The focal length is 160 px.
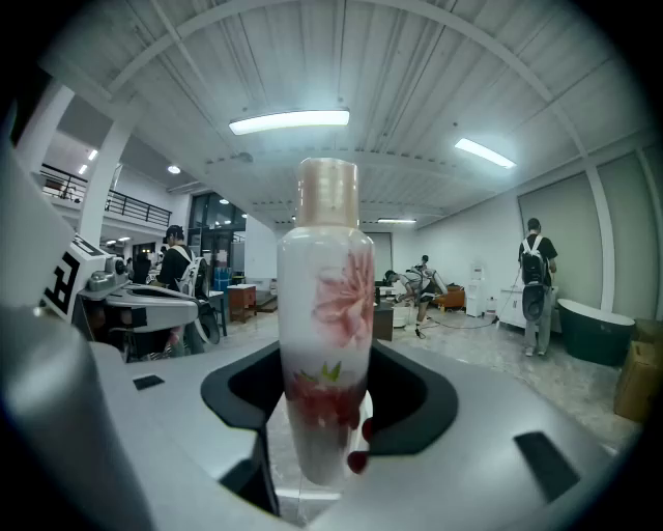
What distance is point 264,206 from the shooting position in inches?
163.81

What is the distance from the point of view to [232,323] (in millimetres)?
2948

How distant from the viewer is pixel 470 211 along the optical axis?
318.3 cm

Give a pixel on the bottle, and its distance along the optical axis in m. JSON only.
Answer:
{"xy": [326, 332], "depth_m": 0.062}

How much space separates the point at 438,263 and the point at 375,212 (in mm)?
2677

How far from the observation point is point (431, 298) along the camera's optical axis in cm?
234.0

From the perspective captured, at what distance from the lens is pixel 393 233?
19.627 feet

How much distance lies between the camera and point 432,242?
4.833 m

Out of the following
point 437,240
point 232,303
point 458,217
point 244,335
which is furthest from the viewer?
point 437,240

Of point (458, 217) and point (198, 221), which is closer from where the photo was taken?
point (458, 217)

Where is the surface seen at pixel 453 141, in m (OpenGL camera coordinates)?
(1.703, 1.696, -1.532)

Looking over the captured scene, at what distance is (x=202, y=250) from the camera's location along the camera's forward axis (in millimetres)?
6137

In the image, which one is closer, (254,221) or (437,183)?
(437,183)

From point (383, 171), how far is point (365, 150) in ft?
2.295

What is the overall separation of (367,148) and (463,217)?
3.430 m

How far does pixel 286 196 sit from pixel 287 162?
5.417 feet

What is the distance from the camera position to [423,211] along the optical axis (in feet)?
13.476

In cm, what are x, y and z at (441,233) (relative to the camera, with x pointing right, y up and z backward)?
(351.2, 91.6, -436.2)
